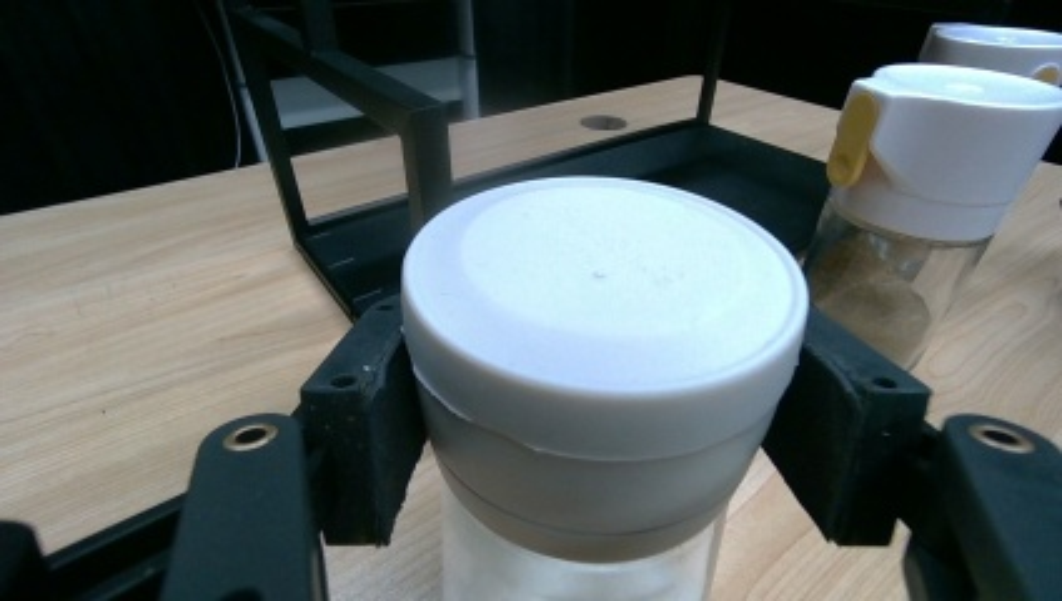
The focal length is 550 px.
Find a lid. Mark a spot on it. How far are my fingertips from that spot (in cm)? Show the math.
Where the fingertips would meet: at (577, 337), depth ≈ 11.4 cm
Lid: at (607, 299), depth ≈ 6.2 cm
Ahead = object depth - fingertip depth = 6.2 - 11.4 = -5.2 cm
Right of the fingertips ≈ -0.1 cm
Down from the fingertips ≈ -0.8 cm
Total distance = sqrt(ahead^2 + right^2 + down^2) = sqrt((-5.2)^2 + (-0.1)^2 + (-0.8)^2) = 5.3 cm
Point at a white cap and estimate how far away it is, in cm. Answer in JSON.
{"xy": [945, 128], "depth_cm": 17.6}
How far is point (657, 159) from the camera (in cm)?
44.7
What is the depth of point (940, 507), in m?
0.061
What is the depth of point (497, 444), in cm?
6.1
